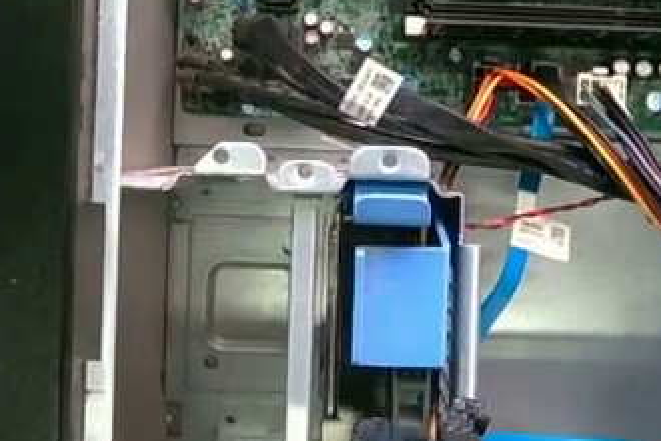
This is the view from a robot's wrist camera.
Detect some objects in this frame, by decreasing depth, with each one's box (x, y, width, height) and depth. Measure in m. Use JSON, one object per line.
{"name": "blue plastic latch", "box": [351, 225, 102, 144], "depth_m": 0.172}
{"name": "blue plastic latch", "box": [351, 180, 80, 47], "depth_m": 0.169}

